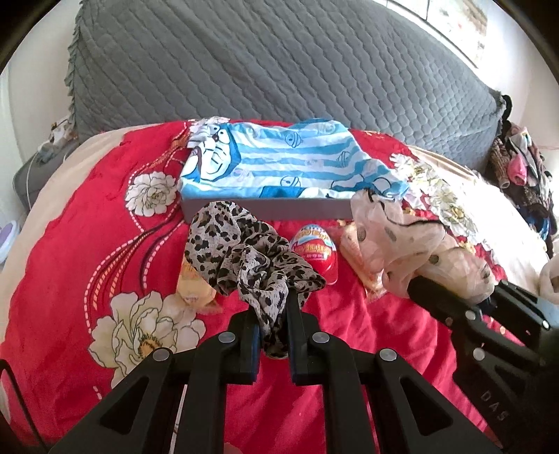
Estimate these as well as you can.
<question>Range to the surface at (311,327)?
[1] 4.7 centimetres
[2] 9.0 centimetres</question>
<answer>2</answer>
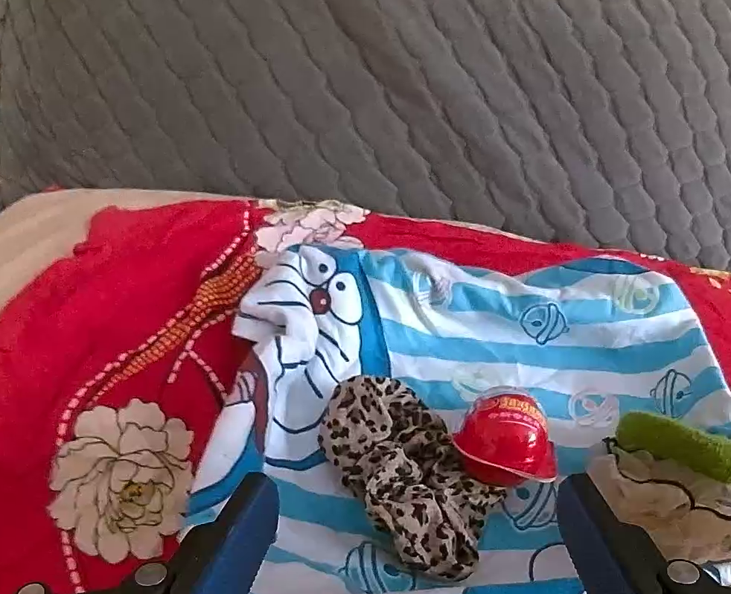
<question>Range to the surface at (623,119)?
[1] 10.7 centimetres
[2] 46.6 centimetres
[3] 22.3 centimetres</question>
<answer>2</answer>
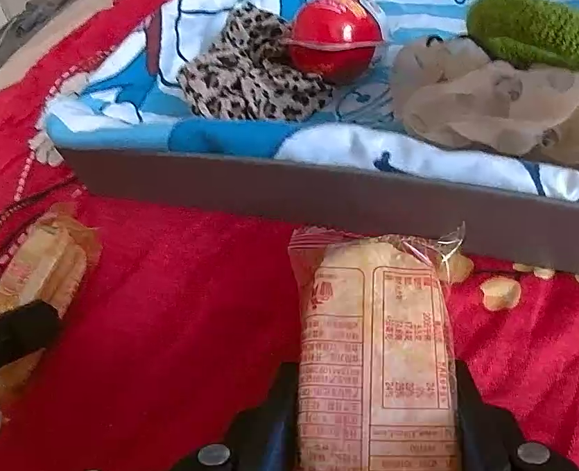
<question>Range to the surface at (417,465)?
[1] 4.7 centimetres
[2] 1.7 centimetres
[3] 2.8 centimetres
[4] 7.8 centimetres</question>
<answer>4</answer>
